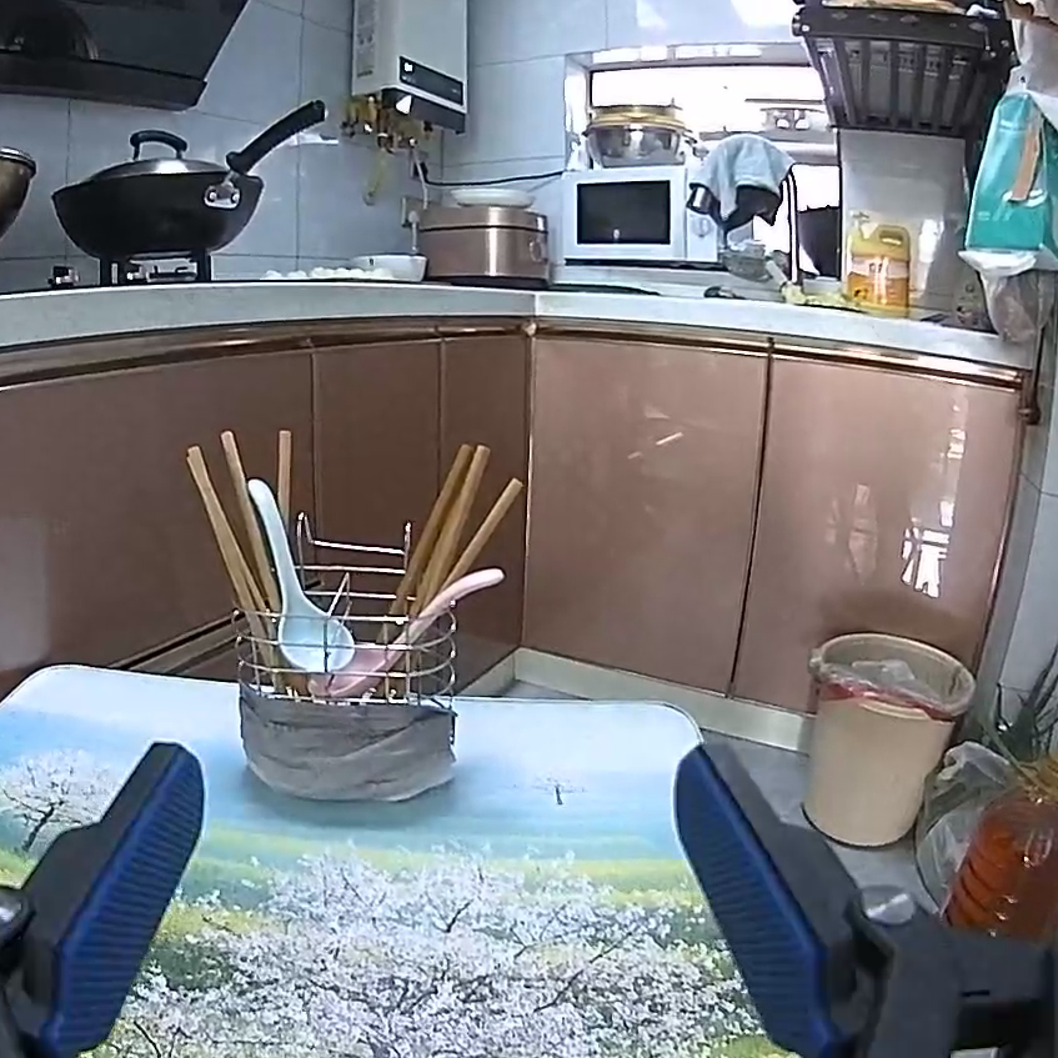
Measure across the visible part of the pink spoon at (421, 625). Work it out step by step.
Actual size ≈ 14.0 cm
Endpoints: (317, 696), (502, 571)
Size in the image = √((502 - 317)² + (696 - 571)²) = 223 px
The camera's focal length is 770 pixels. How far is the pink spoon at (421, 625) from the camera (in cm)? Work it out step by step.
Depth = focal length · actual size / size in the image = 770 · 14.0 / 223 = 48.3 cm
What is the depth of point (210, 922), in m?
0.374
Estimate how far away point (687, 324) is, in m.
1.197
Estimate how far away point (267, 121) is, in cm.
142.0
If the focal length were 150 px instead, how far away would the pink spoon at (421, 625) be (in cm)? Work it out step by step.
Depth = focal length · actual size / size in the image = 150 · 14.0 / 223 = 9.4 cm
